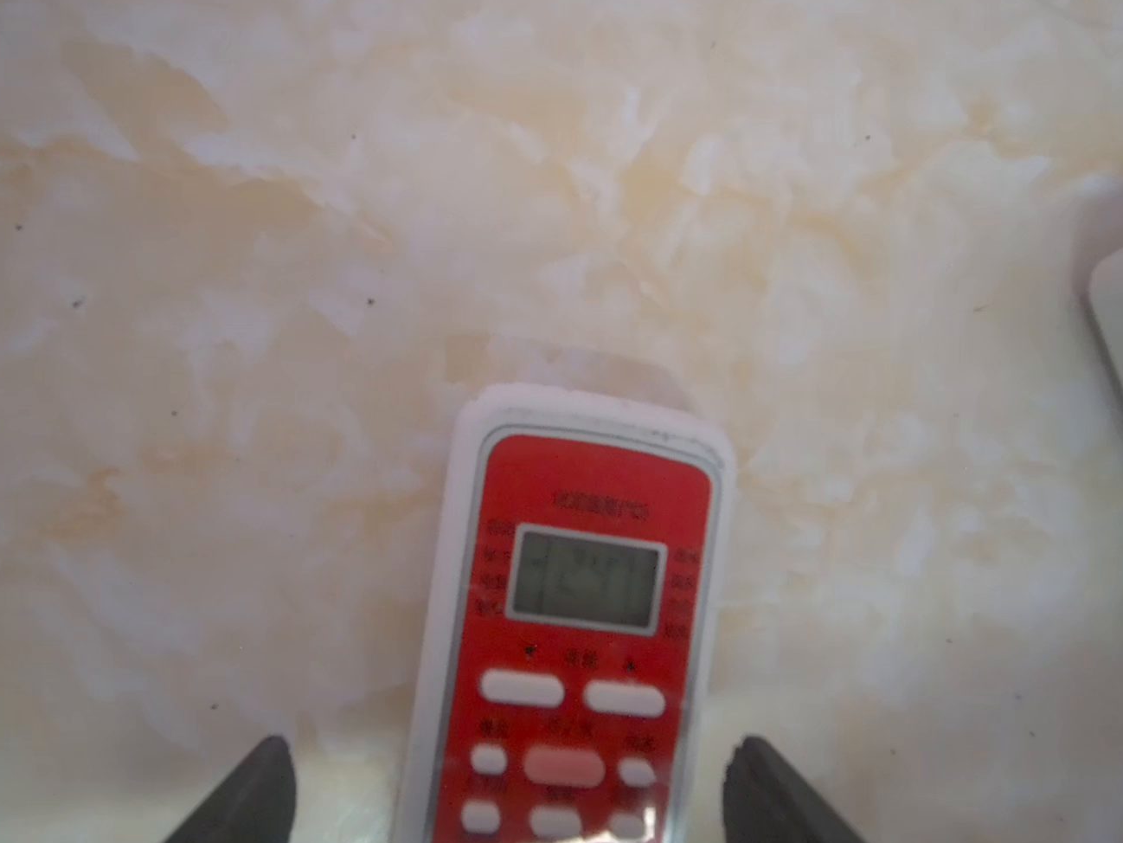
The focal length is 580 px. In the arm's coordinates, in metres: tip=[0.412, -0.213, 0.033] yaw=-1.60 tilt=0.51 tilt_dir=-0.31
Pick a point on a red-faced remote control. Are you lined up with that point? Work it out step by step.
Red-faced remote control: pixel (564, 686)
Spot straight below the gripper: (497, 753)
Offset right in the picture ≈ 0.012 m
Offset up in the picture ≈ 0.009 m
Picture right, in the arm's axes = (cos(yaw), sin(yaw)) = (cos(-1.60), sin(-1.60)) = (-0.029, -1.000)
Picture up, in the arm's axes = (-sin(yaw), cos(yaw)) = (1.000, -0.029)
Move = offset right × picture right + offset up × picture up = 0.012 × (-0.029, -1.000) + 0.009 × (1.000, -0.029) = (0.009, -0.012) m
Goal = tip + move = (0.412, -0.213) + (0.009, -0.012) = (0.421, -0.225) m
Length of the move = √(0.009² + (-0.012)²) = 0.015 m
Lined up (within 0.02 m)? 0.015 < 0.02, so yes
